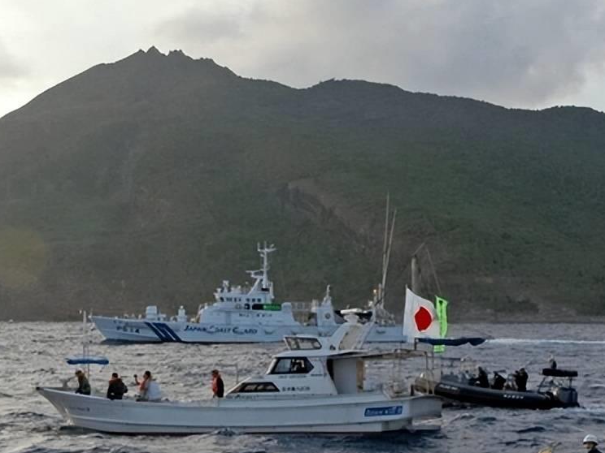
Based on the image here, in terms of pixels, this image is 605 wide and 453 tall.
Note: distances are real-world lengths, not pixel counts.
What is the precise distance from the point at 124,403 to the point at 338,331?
22.7 feet

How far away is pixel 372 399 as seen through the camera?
32.6m

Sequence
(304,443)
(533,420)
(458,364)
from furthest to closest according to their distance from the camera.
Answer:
(458,364) → (533,420) → (304,443)

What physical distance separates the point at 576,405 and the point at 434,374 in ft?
23.0

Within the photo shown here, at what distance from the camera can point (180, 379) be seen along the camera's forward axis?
178ft

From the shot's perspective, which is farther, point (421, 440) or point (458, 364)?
point (458, 364)

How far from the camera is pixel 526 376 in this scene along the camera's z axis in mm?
42208

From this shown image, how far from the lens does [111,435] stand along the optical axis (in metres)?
33.7

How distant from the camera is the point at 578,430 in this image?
116ft

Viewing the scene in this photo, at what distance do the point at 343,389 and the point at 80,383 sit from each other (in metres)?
8.41

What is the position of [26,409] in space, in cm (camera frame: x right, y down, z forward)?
(-1027, 683, 4095)

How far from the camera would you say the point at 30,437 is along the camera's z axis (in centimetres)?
3394

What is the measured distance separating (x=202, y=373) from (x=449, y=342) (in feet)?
43.4

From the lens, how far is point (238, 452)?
30.3 meters

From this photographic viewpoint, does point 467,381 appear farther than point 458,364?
No

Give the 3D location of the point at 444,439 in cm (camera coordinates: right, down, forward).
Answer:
(432, 651, 3321)

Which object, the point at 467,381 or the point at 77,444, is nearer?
the point at 77,444

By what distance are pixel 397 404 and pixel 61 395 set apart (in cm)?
1058

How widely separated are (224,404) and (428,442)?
6.20 metres

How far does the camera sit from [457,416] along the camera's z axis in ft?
127

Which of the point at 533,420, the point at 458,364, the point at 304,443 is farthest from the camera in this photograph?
the point at 458,364

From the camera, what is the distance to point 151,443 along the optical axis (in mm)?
32213

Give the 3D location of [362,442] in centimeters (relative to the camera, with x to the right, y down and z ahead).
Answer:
(174, 633, 3187)
